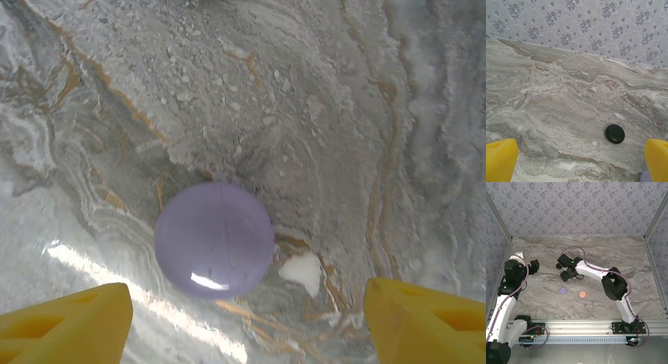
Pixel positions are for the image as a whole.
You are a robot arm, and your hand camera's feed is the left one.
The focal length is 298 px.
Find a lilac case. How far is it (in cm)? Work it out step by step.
Location: (214, 239)
Edge pixels: (154, 240), (274, 240)
Span in the image = 274 − 154 = 120 px
Real span ≈ 4.9 cm
Distance = focal length × real span ÷ span in the image = 298 × 4.9 ÷ 120 = 12.2 cm
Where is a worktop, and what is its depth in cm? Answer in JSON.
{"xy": [304, 113], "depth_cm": 13.2}
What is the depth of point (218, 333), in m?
0.141
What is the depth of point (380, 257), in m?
0.140
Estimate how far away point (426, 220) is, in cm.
13.9
